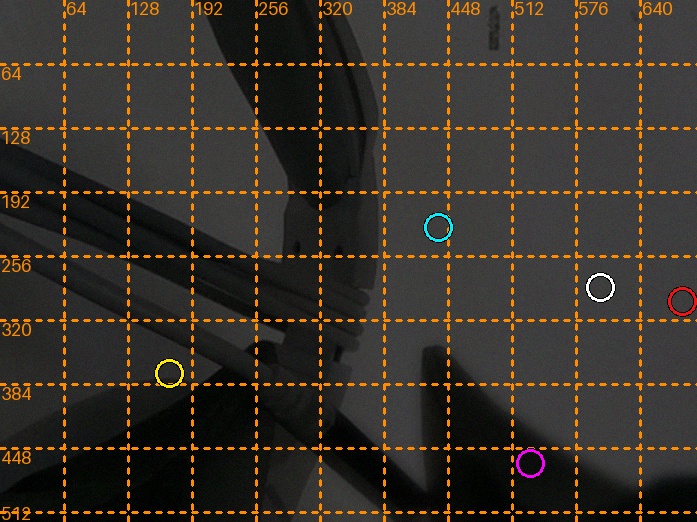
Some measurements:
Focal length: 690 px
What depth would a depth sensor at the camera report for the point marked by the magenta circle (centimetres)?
8.1 centimetres

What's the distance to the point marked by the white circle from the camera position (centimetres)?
51.9 centimetres

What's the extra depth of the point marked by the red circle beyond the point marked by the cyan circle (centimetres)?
14.8 centimetres

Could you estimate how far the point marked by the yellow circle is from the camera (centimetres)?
33.7 centimetres

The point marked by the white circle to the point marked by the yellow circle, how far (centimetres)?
33.6 centimetres

